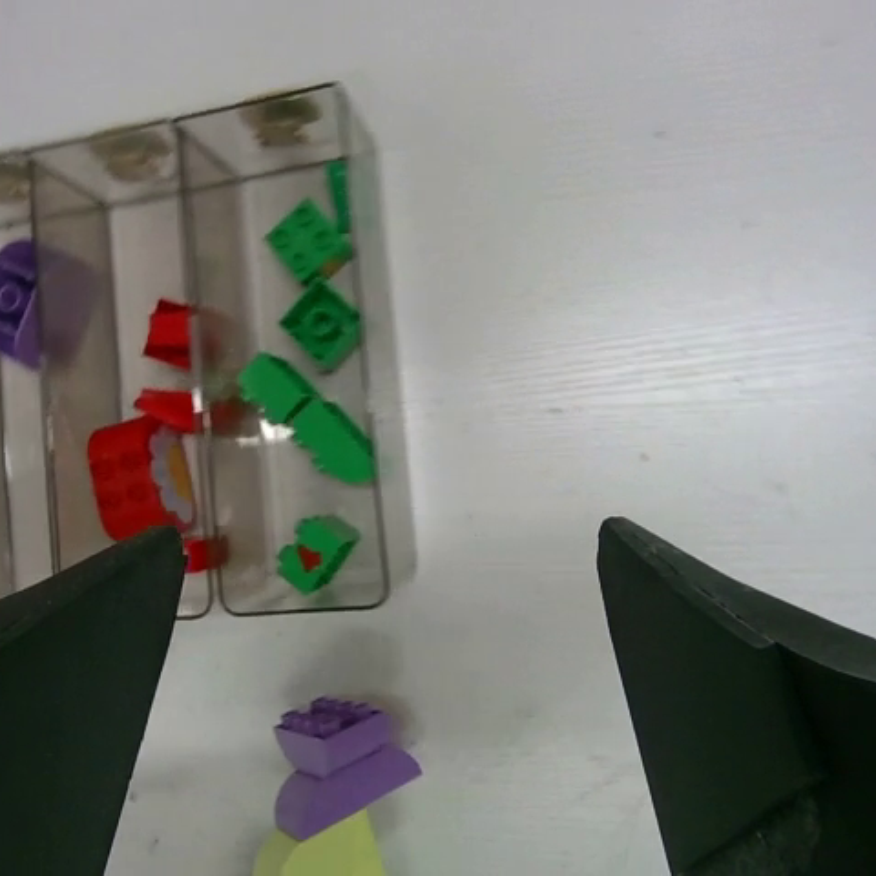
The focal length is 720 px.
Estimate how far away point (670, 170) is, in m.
0.339
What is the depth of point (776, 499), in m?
0.326
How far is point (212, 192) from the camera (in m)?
0.354
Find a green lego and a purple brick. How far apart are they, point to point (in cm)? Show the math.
Green lego: pixel (323, 320), depth ≈ 35.7 cm
Purple brick: pixel (311, 803), depth ≈ 30.5 cm
Difference in the image plane ≈ 21.4 cm
Depth difference = 35.7 − 30.5 = 5.2 cm
Distance = √(difference in the image plane² + depth difference²) = √(21.4² + 5.2²) = 22.0 cm
